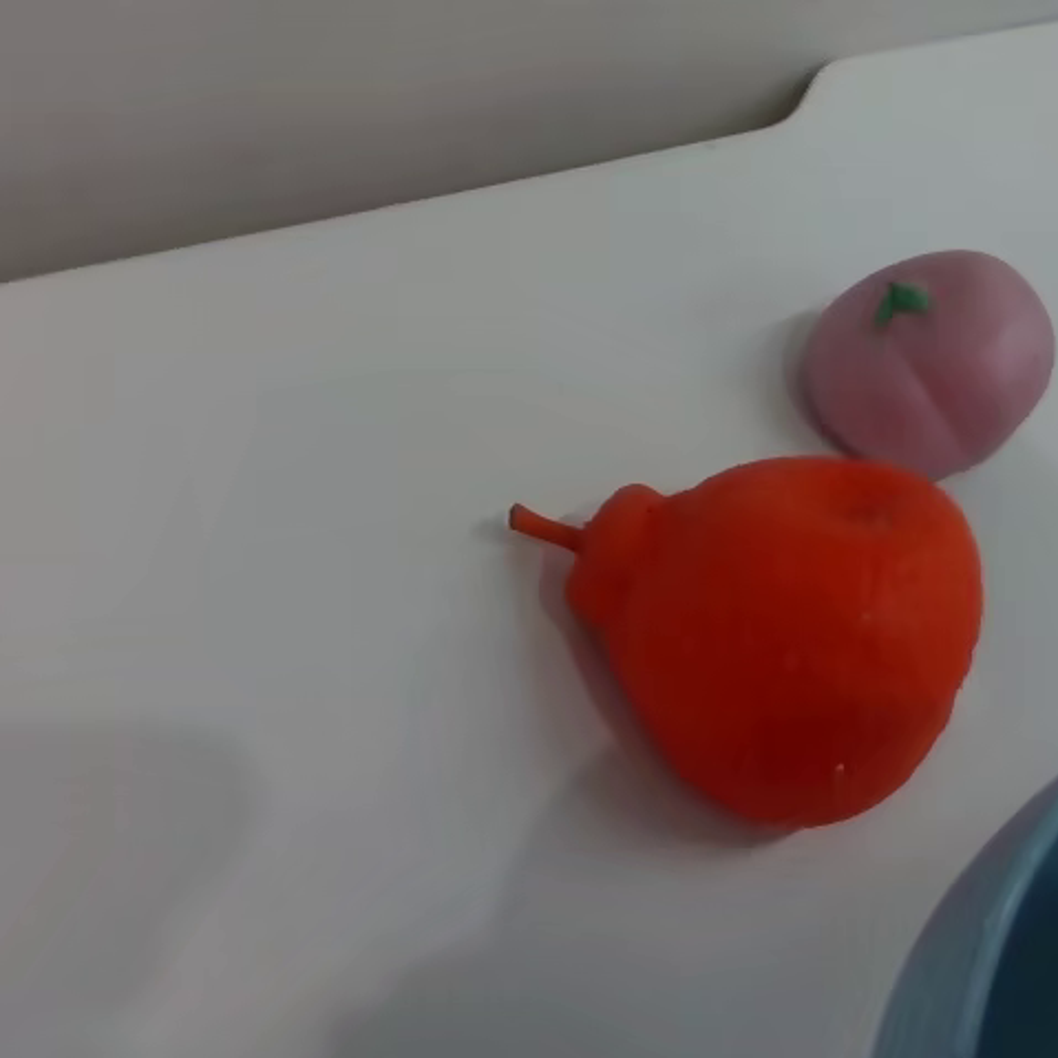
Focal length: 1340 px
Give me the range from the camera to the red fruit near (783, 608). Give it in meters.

The depth is 0.265 m.

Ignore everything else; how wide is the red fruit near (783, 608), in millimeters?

It measures about 75 mm.

